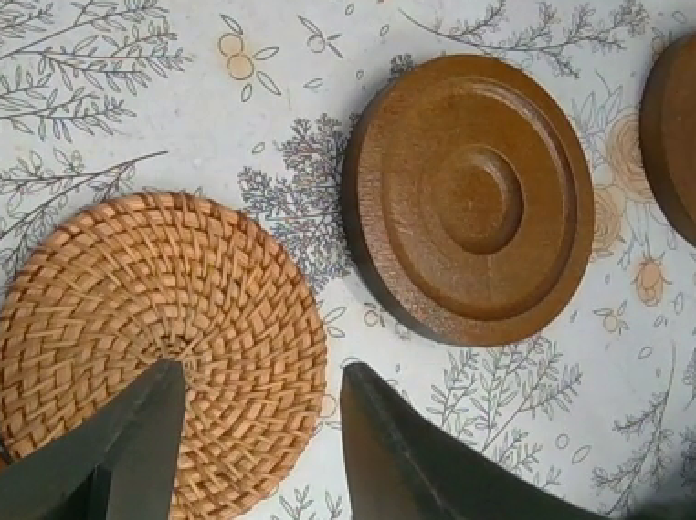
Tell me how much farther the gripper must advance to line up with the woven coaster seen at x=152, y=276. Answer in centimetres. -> 6.2 cm.
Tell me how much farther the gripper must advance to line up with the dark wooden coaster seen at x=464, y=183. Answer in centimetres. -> 12.0 cm.
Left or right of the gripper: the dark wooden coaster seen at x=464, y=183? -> Right.
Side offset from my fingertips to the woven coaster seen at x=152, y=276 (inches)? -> 1.4 in to the left.
